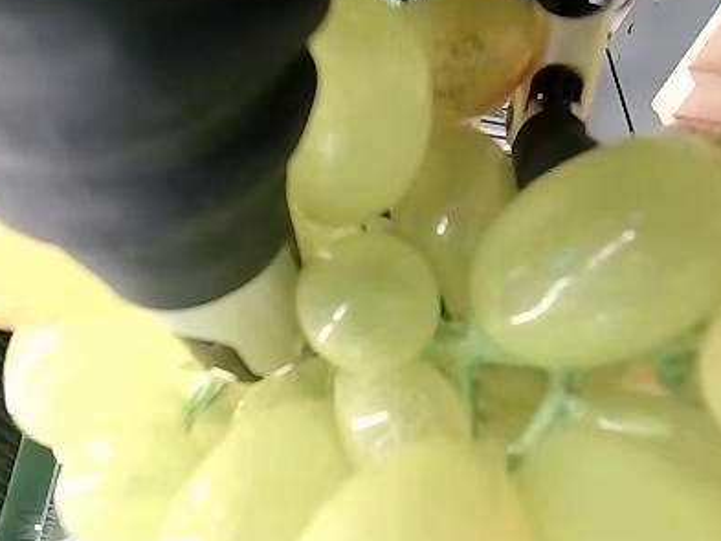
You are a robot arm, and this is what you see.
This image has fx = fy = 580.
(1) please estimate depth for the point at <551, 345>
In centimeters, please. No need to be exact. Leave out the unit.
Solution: 8
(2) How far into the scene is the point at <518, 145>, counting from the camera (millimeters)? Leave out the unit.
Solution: 111
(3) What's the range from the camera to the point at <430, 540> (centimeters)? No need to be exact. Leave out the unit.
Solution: 7
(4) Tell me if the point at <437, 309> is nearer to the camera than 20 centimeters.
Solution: yes
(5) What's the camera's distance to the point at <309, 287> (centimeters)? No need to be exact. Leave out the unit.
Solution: 8
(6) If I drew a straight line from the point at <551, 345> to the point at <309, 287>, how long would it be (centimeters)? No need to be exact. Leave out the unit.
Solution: 3
